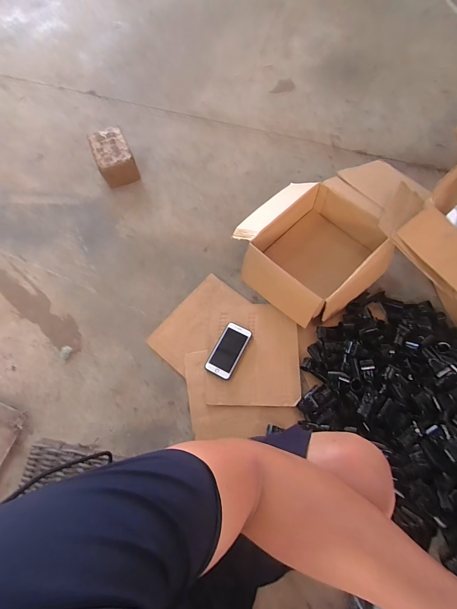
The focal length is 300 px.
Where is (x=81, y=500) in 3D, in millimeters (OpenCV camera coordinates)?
(-83, 110, 169)

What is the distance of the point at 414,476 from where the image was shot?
0.713m

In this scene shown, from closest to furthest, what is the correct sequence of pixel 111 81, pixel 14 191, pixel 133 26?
pixel 14 191 → pixel 111 81 → pixel 133 26

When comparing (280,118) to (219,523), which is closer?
(219,523)

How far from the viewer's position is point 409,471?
0.717m

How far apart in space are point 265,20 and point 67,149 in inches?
54.89

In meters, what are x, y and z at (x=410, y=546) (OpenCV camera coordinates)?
(0.162, 0.216, 0.268)

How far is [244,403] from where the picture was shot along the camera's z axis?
0.805 m

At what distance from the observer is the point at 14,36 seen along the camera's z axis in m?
1.663

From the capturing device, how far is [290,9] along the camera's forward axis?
184.1 cm

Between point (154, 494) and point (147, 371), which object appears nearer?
point (154, 494)

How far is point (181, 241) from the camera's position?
1.020 metres

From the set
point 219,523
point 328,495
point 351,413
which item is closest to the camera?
point 219,523

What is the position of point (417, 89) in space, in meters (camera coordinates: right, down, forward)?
(0.891, -1.014, 1.412)

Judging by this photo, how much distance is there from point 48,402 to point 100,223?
1.991 feet

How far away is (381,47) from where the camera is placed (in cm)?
152.1

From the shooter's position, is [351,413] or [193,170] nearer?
[351,413]

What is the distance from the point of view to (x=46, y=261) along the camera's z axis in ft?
3.359

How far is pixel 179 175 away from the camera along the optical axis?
3.841ft

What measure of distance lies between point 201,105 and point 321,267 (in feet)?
3.202

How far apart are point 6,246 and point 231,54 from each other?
4.651ft

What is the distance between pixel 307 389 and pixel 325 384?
0.171ft

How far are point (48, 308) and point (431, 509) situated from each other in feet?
3.813
